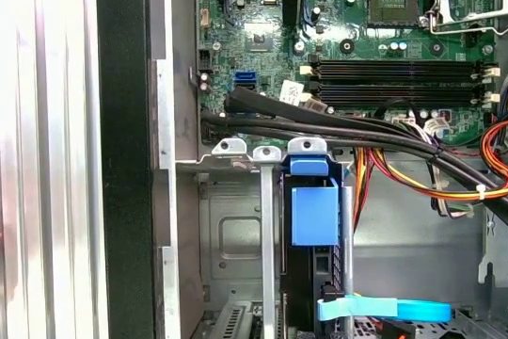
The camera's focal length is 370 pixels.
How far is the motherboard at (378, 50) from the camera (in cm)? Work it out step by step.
Physical size ≈ 24.2 cm
Opposite edges: (197, 31), (491, 63)
Size in the image = sqrt((491 - 197)^2 + (63 - 31)^2) = 296 px
Depth = focal length * physical size / size in the image = 370 * 24.2 / 296 = 30.2 cm
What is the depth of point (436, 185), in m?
0.262
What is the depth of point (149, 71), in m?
0.146
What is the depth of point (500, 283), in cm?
27.5
